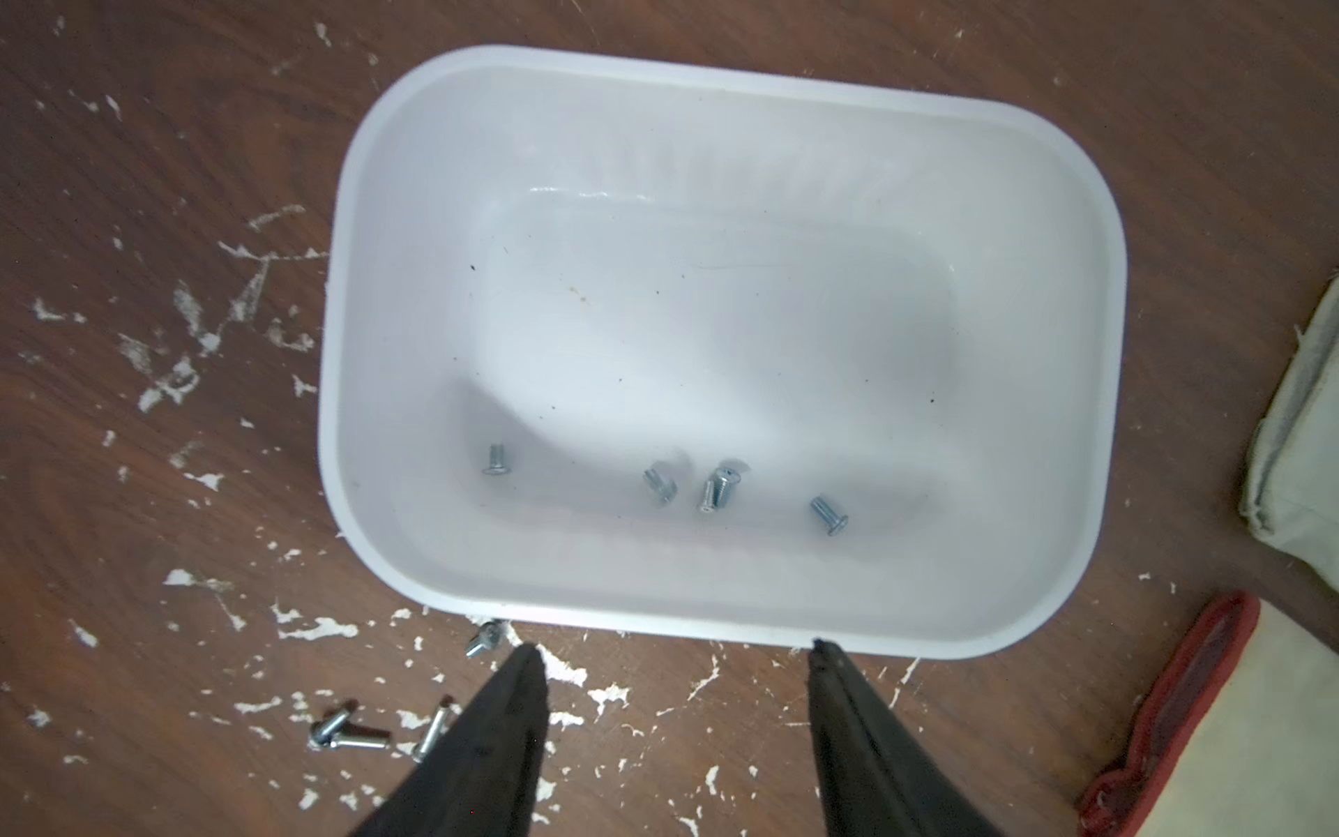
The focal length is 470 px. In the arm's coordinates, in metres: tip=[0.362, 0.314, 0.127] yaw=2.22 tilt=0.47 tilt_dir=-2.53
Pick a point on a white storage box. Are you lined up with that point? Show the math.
White storage box: pixel (723, 629)
Spot straight below the gripper: (670, 531)
Gap right in the picture ≈ 0.016 m
Gap up in the picture ≈ -0.013 m
Picture right, in the arm's axes = (cos(yaw), sin(yaw)) = (cos(2.22), sin(2.22)) = (-0.605, 0.797)
Picture up, in the arm's axes = (-sin(yaw), cos(yaw)) = (-0.797, -0.605)
Move = gap right * picture right + gap up * picture up = 0.016 * (-0.605, 0.797) + (-0.013) * (-0.797, -0.605) = (0.001, 0.021) m
Target = tip + move = (0.362, 0.314) + (0.001, 0.021) = (0.363, 0.335) m
Length of the move = sqrt(0.001^2 + 0.021^2) = 0.021 m
Lined up (within 0.02 m)? 0.021 >= 0.02, so no
